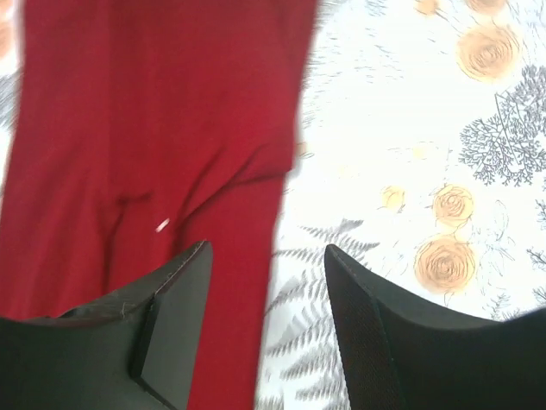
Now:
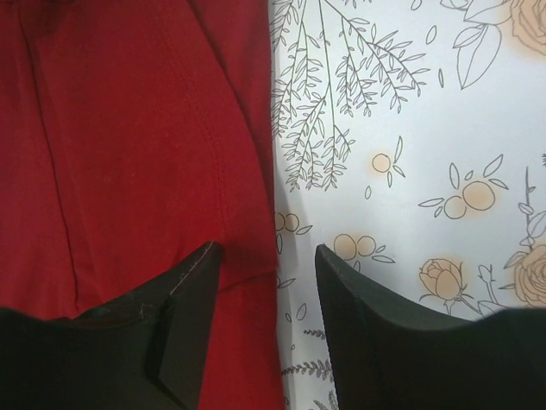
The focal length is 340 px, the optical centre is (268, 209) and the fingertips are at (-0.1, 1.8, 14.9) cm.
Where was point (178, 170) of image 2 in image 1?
[232, 93]
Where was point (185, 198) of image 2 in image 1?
[233, 114]
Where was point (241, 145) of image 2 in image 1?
[283, 86]
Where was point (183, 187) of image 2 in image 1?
[232, 106]
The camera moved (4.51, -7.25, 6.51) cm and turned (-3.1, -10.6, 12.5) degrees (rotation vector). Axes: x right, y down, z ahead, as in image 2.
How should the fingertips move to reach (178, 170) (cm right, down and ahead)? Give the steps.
Match in image 1: (232, 93)
Lens distortion: small
With the camera's turn undone = (232, 93) rotated by (3.1, 10.6, -12.5) degrees = (268, 77)
Disparity in y = 77 - 170 = -93 px
Pixels from centre = 77 - 209 = -132 px
Depth = (focal length * move down - pixels from centre * move ahead) / disparity = (340 * (-7.25) - (-132) * 6.51) / (-93) = (-2465 - (-859.32)) / (-93) = -1605.68 / (-93) = 17.3 cm
Right of the camera = (x - centre x) * depth / focal length = (178 - 268) * 17.3 / 340 = -4.6 cm
Down from the camera = (y - centre y) * depth / focal length = (170 - 209) * 17.3 / 340 = -2.0 cm
From the fingertips = (right, down, depth) - fingertips = (-4.6, -2.0, 17.3) - (-0.1, 1.8, 14.9) = (-4.5, -3.8, 2.4) cm
Between the fingers? no
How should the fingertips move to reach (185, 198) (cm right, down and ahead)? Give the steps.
Match in image 1: (233, 114)
Lens distortion: small
With the camera's turn undone = (233, 114) rotated by (3.1, 10.6, -12.5) degrees = (274, 98)
Disparity in y = 98 - 198 = -100 px
Pixels from centre = 98 - 209 = -111 px
Depth = (focal length * move down - pixels from centre * move ahead) / disparity = (340 * (-7.25) - (-111) * 6.51) / (-100) = (-2465 - (-722.61)) / (-100) = -1742.39 / (-100) = 17.4 cm
Right of the camera = (x - centre x) * depth / focal length = (185 - 268) * 17.4 / 340 = -4.2 cm
Down from the camera = (y - centre y) * depth / focal length = (198 - 209) * 17.4 / 340 = -0.6 cm
From the fingertips = (right, down, depth) - fingertips = (-4.2, -0.6, 17.4) - (-0.1, 1.8, 14.9) = (-4.1, -2.4, 2.5) cm
Between the fingers? no
